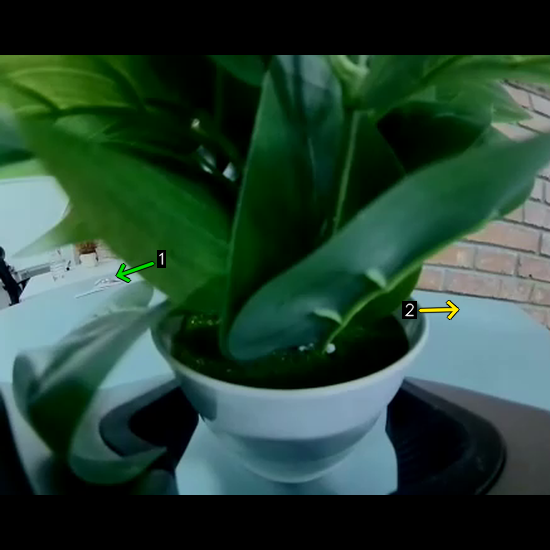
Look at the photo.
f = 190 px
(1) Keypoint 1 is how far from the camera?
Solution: 21.8 inches
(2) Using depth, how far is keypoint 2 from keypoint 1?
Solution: 35.1 inches
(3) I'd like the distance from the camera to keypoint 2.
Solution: 9.3 inches
